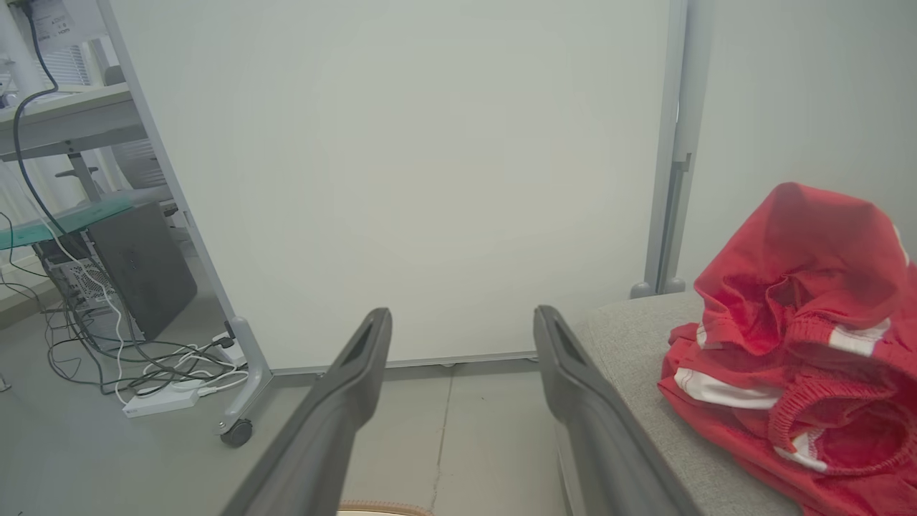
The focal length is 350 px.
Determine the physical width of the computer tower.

50.0cm

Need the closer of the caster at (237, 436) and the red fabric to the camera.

the red fabric

